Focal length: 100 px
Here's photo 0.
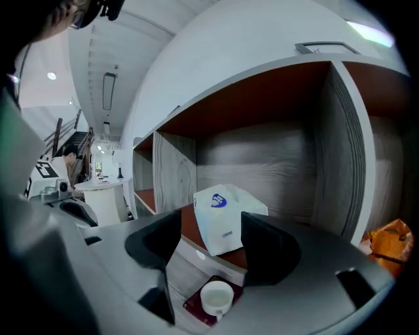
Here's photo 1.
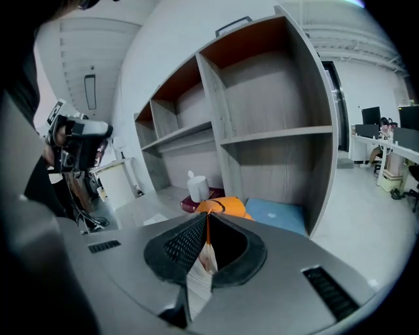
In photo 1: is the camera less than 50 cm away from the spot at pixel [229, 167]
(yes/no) yes
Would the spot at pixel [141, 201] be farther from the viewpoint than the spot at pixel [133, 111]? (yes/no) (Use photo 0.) no
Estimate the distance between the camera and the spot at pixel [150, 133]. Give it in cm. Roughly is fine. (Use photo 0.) roughly 23 cm
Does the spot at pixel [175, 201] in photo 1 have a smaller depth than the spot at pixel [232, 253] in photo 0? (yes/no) no
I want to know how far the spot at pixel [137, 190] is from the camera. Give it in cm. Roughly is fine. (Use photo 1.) roughly 178 cm
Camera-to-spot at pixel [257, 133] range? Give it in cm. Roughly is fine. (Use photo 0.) roughly 19 cm
